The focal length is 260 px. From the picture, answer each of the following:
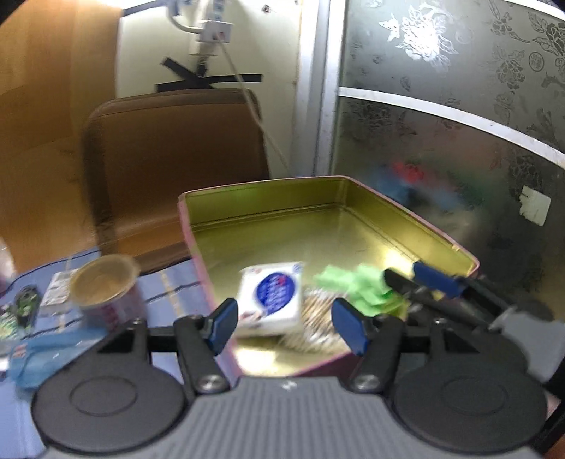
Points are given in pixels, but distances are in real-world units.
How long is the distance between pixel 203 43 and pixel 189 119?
0.145m

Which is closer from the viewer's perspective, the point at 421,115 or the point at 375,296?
the point at 375,296

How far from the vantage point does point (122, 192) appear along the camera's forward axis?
15.04 inches

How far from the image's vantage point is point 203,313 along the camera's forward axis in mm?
264

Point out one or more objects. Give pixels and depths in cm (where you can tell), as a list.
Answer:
- round cup (106,286): 21.3 cm
- patterned packet (320,318): 24.2 cm
- blue striped cloth (170,293): 28.5 cm
- gold-lined tin box (374,230): 43.2 cm
- blue wrapper (42,350)
- patterned glass door (459,124)

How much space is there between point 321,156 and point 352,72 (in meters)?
0.229

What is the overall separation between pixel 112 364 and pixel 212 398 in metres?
0.033

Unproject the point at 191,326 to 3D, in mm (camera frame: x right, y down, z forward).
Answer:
(-36, 32, 90)

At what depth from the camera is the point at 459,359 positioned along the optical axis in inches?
2.36

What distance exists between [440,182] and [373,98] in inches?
8.82

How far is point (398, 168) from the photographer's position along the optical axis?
0.496m

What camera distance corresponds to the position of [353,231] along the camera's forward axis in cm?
43.8

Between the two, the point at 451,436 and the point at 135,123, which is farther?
the point at 135,123

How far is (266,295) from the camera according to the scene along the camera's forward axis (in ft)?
0.855

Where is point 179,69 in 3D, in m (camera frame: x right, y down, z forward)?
(-0.200, -0.316, 0.375)

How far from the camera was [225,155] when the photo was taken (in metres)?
0.487

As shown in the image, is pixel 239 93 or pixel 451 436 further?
pixel 239 93

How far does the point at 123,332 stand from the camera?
7.9 cm
